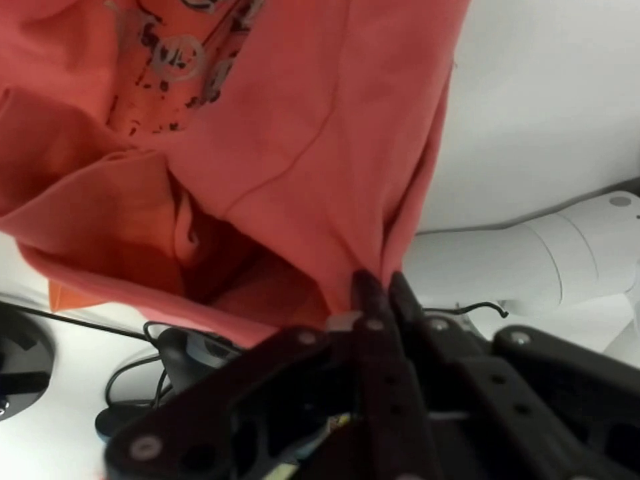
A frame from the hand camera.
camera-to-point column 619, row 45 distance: 0.315 m
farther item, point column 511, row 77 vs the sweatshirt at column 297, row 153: Point column 511, row 77
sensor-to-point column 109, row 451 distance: 0.081 m
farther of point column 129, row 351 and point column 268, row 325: Point column 129, row 351
